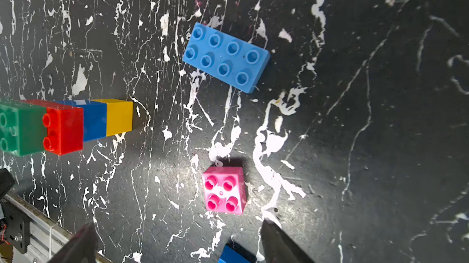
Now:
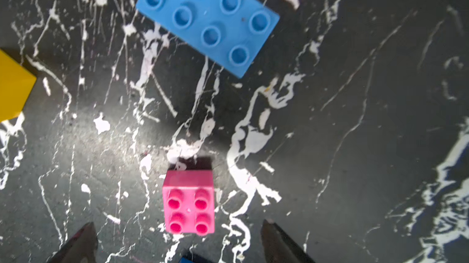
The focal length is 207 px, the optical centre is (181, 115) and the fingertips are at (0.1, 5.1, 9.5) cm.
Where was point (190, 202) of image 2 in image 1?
[220, 185]
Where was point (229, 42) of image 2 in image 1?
[235, 71]
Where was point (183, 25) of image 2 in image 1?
[206, 65]
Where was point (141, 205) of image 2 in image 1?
[192, 194]
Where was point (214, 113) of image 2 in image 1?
[240, 121]
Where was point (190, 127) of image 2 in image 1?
[223, 133]
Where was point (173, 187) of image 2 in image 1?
[209, 174]
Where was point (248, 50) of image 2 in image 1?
[247, 74]
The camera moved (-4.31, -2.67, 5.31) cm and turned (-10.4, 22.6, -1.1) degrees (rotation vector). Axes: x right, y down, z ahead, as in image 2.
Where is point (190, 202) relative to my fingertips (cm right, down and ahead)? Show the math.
Same point in image 1: (220, 185)
Lens distortion: small
With the camera's turn undone = (220, 185) rotated by (10.4, -22.6, 1.1) degrees = (136, 145)
Disparity in y = 145 - 202 = -57 px
Pixels from centre = 145 - 115 = 30 px
Depth = (focal length · move down - pixels from centre · move ahead) / disparity = (207 · (-2.67) - 30 · 5.31) / (-57) = (-552.69 - 159.3) / (-57) = -711.99 / (-57) = 12.5 cm
Right of the camera ≈ 0.5 cm
Down from the camera ≈ 5.0 cm
From the fingertips = (right, down, depth) - fingertips = (0.5, 5.0, 12.5) - (0.1, 5.1, 9.5) = (0.4, -0.1, 3.0) cm
Between the fingers? no
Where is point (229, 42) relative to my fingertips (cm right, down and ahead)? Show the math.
Same point in image 1: (235, 71)
Lens distortion: small
With the camera's turn undone = (235, 71) rotated by (10.4, -22.6, 1.1) degrees = (154, 31)
Disparity in x = 154 - 229 = -75 px
Pixels from centre = 154 - 181 = -27 px
Depth = (focal length · move right - pixels from centre · move ahead) / disparity = (207 · (-4.31) - (-27) · 5.31) / (-75) = (-892.17 - (-143.37)) / (-75) = -748.8 / (-75) = 10.0 cm
Right of the camera ≈ 2.3 cm
Down from the camera ≈ -3.3 cm
From the fingertips = (right, down, depth) - fingertips = (2.3, -3.3, 10.0) - (0.1, 5.1, 9.5) = (2.2, -8.4, 0.5) cm
Between the fingers? no
